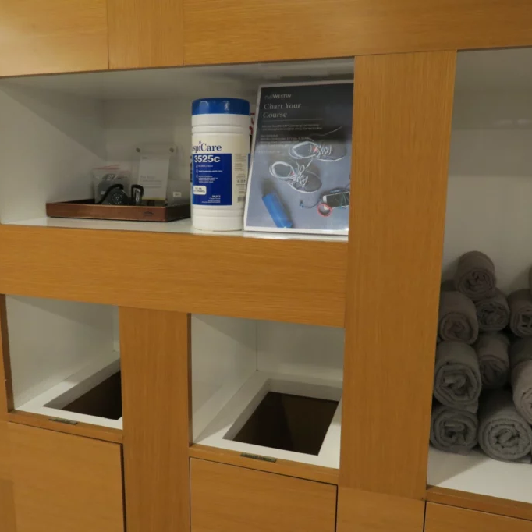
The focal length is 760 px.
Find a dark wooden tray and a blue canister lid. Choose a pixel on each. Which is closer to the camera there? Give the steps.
Dark wooden tray: at (115, 211), depth ≈ 162.8 cm
Blue canister lid: at (221, 106), depth ≈ 139.2 cm
Depths: 139.2 < 162.8
Answer: blue canister lid
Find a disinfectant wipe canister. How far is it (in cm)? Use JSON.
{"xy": [218, 162], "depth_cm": 140.7}
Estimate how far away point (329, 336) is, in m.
1.79
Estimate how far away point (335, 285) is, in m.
1.29
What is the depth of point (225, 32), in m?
1.29
